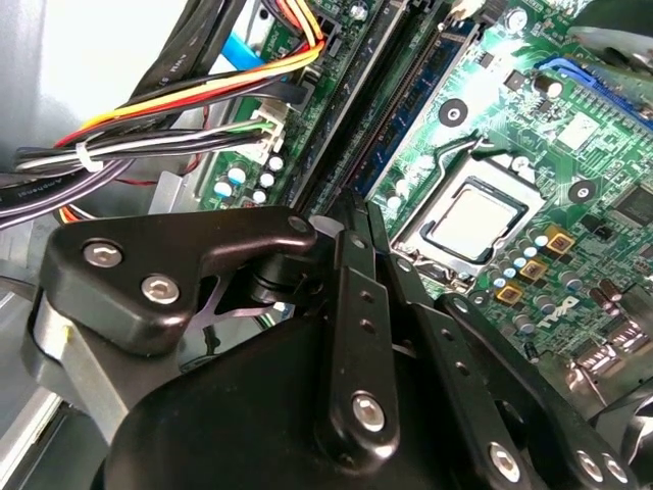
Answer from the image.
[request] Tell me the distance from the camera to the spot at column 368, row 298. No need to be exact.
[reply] about 98 mm
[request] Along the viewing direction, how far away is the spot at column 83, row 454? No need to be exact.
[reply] about 210 mm
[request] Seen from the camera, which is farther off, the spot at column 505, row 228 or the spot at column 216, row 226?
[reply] the spot at column 505, row 228
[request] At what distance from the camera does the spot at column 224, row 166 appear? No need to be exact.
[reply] about 182 mm
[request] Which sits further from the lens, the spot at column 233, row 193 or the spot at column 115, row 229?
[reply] the spot at column 233, row 193
